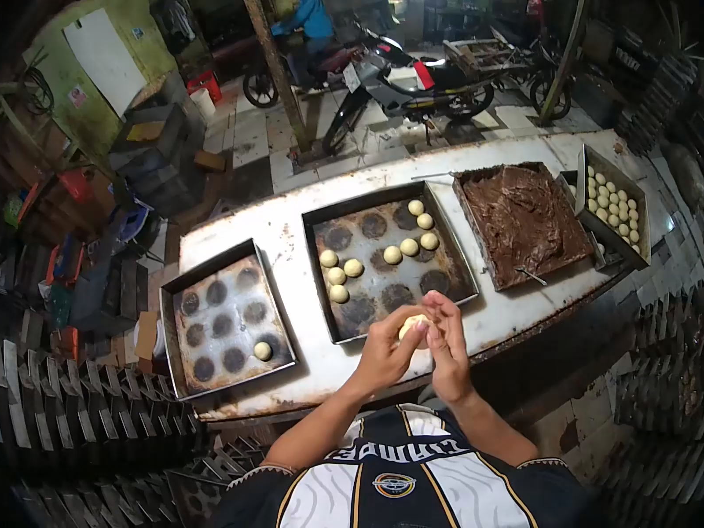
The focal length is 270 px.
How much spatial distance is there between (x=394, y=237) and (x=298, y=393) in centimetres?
54.8

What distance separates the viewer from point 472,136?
2418mm

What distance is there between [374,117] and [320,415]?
252.0cm

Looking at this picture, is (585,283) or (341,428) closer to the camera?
(341,428)

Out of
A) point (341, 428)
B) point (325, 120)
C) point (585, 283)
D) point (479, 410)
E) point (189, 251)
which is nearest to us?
point (479, 410)

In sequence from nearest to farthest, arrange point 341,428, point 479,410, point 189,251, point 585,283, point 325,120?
point 479,410
point 341,428
point 585,283
point 189,251
point 325,120

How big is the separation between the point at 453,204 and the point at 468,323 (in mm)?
407

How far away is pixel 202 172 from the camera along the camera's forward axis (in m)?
2.424

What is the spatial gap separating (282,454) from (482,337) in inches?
23.72

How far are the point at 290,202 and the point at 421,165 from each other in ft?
1.645

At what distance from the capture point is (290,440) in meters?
0.351

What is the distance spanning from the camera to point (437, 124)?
2.408m

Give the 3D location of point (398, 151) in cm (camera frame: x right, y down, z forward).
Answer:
(43.2, -106.9, 239.4)

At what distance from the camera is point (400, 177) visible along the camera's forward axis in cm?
92.4

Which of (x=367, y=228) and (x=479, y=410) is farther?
(x=367, y=228)

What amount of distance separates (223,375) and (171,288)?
365 millimetres

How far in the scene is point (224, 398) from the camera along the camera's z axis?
69.9 centimetres

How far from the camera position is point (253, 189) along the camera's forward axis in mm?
2331

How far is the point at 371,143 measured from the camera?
7.540 ft

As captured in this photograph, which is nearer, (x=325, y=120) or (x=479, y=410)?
(x=479, y=410)

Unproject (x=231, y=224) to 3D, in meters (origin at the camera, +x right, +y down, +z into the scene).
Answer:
(-0.451, -0.147, 0.938)

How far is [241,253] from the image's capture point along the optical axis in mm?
856

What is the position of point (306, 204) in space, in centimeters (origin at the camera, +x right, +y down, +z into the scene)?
(-16.0, -21.0, 92.5)
